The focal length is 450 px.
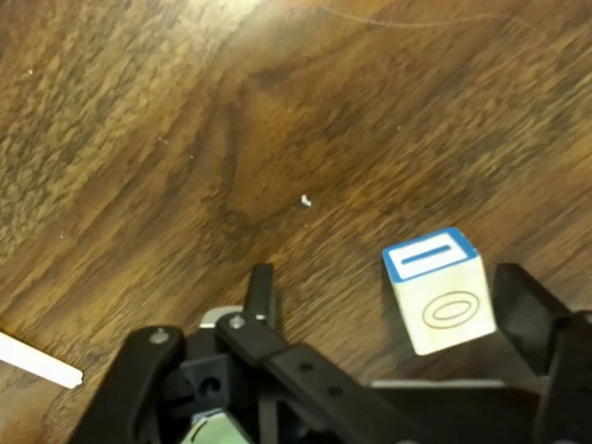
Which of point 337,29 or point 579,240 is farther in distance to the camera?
point 579,240

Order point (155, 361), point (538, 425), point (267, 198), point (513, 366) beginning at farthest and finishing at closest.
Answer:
point (513, 366), point (267, 198), point (155, 361), point (538, 425)

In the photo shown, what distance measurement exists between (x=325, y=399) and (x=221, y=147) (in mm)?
101

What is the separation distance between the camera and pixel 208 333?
0.121 metres

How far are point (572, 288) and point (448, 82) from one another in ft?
0.330

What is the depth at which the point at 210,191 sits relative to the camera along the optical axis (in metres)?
0.165

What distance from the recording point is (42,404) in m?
0.197

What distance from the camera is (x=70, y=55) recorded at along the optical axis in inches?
5.78

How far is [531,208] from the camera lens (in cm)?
17.0

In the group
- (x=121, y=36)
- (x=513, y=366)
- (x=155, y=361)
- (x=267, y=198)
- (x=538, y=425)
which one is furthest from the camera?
(x=513, y=366)

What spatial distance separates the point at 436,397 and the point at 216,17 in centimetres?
12.6

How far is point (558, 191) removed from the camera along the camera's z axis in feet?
0.550

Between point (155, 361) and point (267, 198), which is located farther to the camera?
point (267, 198)

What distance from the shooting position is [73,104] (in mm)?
152

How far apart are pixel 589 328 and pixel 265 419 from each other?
0.084 m

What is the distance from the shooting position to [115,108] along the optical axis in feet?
0.502

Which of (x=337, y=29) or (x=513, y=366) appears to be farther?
(x=513, y=366)

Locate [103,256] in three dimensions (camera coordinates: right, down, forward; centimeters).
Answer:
(-7.3, 1.3, 17.2)

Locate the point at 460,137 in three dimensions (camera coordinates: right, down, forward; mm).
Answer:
(59, -30, 160)

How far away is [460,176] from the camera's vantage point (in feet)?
0.541

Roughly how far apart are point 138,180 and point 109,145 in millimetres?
15

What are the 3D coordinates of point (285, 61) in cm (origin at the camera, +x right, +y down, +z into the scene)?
(-0.4, -5.3, 15.0)

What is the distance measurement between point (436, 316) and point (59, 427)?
0.171m
